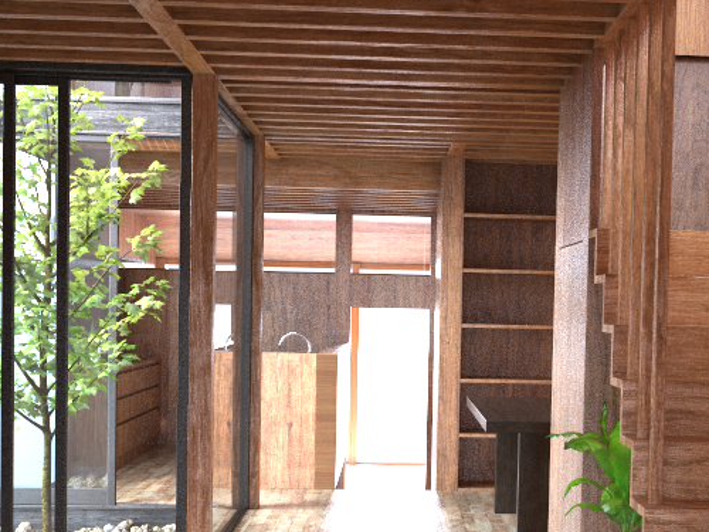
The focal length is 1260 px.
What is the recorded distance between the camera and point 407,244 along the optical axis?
11.2 m

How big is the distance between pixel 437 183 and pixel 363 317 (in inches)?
175

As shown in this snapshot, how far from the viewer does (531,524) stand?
6.29 meters

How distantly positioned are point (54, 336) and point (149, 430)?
496cm

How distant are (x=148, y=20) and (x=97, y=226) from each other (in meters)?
2.18

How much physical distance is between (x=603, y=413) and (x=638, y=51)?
131cm

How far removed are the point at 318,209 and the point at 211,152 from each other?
5434 millimetres

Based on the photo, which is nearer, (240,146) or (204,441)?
(204,441)

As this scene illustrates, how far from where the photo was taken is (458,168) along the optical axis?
8.64 metres

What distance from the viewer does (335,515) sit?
7557 mm

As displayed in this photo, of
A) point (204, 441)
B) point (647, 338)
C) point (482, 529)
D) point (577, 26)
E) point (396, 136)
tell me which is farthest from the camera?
point (396, 136)

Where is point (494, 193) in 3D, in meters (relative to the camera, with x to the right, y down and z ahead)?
(1.00, -0.52, 9.02)

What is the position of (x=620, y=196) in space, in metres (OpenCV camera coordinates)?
(0.96, -0.25, 4.52)

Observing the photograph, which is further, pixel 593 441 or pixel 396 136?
pixel 396 136

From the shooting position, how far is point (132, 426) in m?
9.97

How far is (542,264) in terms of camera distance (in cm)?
899

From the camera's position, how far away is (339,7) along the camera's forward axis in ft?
14.4

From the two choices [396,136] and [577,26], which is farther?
[396,136]

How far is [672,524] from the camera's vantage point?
11.8 ft

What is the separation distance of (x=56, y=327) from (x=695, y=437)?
3092 mm

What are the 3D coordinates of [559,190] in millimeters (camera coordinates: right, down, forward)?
(940, -345, 5749)

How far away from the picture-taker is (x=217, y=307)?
21.4 ft

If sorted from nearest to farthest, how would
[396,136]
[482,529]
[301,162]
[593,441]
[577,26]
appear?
1. [593,441]
2. [577,26]
3. [482,529]
4. [396,136]
5. [301,162]
